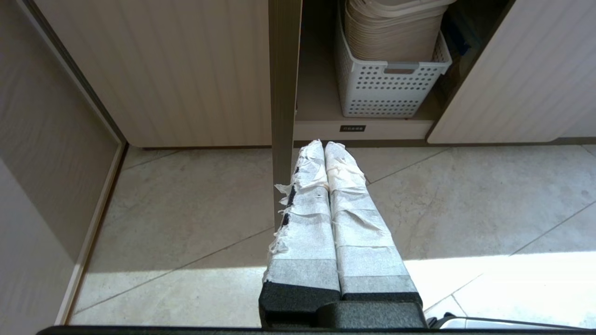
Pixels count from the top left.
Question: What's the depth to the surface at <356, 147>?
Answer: 92 cm

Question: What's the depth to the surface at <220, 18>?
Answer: 53 cm

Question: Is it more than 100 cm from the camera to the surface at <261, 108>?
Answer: no

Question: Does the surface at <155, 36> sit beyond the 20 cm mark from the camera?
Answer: yes

